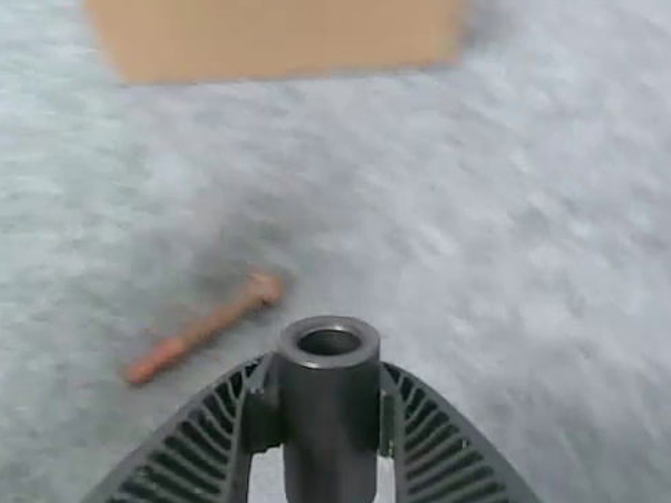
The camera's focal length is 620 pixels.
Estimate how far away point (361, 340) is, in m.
0.124
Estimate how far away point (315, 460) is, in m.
0.122
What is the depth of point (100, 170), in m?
0.315
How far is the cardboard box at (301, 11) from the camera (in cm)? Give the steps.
Real size ≈ 18.6 cm
Opposite edges: (89, 11), (463, 11)
Apparent size = 463 − 89 = 374 px
Depth = focal length × real size / apparent size = 620 × 18.6 / 374 = 30.8 cm
